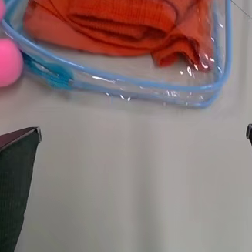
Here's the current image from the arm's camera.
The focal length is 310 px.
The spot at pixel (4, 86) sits 0.251 meters from the camera.
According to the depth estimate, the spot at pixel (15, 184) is 0.082 meters from the camera.
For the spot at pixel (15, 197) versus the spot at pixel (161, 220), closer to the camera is the spot at pixel (15, 197).
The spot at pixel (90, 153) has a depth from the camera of 0.228 meters.
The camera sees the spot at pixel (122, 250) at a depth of 0.196 meters.
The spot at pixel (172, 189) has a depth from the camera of 0.218 meters.
